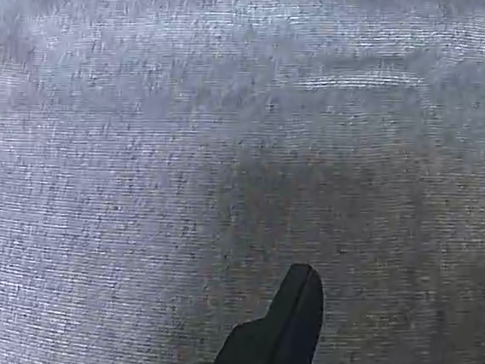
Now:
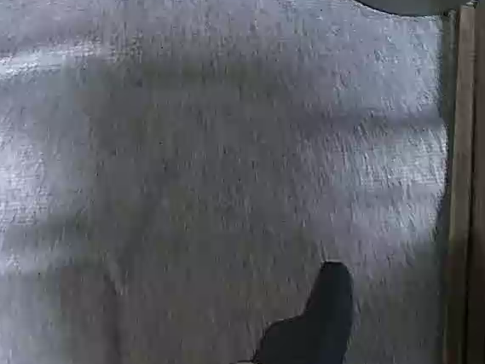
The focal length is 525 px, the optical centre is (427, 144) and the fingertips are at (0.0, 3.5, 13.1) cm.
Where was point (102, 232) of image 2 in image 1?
[416, 66]
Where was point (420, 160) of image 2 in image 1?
out of view
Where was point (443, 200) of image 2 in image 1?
out of view
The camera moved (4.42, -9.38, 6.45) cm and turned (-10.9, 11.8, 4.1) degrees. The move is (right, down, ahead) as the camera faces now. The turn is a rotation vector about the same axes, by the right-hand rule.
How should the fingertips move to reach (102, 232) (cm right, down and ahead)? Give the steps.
In image 1: (416, 66)
Lens distortion: large, but it has little effect on this depth
Without the rotation = (416, 66) rotated by (10.9, -11.8, -4.1) degrees = (292, -39)
Parallax in y = -39 - 232 = -271 px
Pixels from centre = -39 - 144 = -183 px
Depth = (focal length * move down - pixels from centre * move ahead) / parallax = (525 * (-9.38) - (-183) * 6.45) / (-271) = (-4924.5 - (-1180.35)) / (-271) = -3744.15 / (-271) = 13.8 cm
Right of the camera: about -10.0 cm
Down from the camera: about 2.7 cm
Offset = (right, down, depth) - fingertips = (-10.0, 2.7, 13.8) - (0.0, 3.5, 13.1) = (-10.0, -0.8, 0.7) cm
Would closing now pinch that exact spot? no
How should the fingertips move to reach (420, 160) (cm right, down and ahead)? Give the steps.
In image 1: out of view, so can't triangulate
Depth by eye: about 17.0 cm
Right of the camera = (x - centre x) * depth / focal length = (420 - 427) * 17.0 / 525 = -0.2 cm
Down from the camera = (y - centre y) * depth / focal length = (160 - 144) * 17.0 / 525 = 0.5 cm
Offset = (right, down, depth) - fingertips = (-0.2, 0.5, 17.0) - (0.0, 3.5, 13.1) = (-0.2, -3.0, 3.9) cm
Would closing now pinch that exact spot? no
